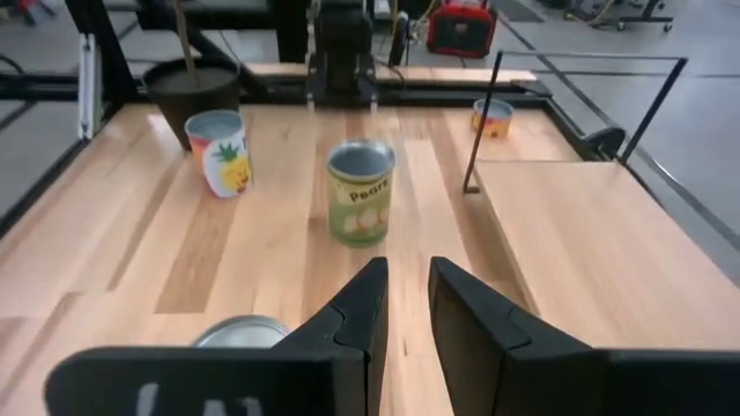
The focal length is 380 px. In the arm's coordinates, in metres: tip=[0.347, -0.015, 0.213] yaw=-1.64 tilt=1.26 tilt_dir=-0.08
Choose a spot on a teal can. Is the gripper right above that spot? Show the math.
Teal can: pixel (363, 157)
Spot straight below the gripper: below the picture
Error right in the picture: about -0.019 m
Error up in the picture: about 0.254 m
Picture right, in the arm's axes = (cos(yaw), sin(yaw)) = (cos(-1.64), sin(-1.64)) = (-0.069, -0.998)
Picture up, in the arm's axes = (-sin(yaw), cos(yaw)) = (0.998, -0.069)
Move = error right * picture right + error up * picture up = -0.019 * (-0.069, -0.998) + 0.254 * (0.998, -0.069) = (0.255, 0.001) m
New position = tip + move = (0.347, -0.015) + (0.255, 0.001) = (0.602, -0.014) m
Distance to move = sqrt(0.255^2 + 0.001^2) = 0.255 m
Lined up (within 0.02 m)? 0.255 >= 0.02, so no
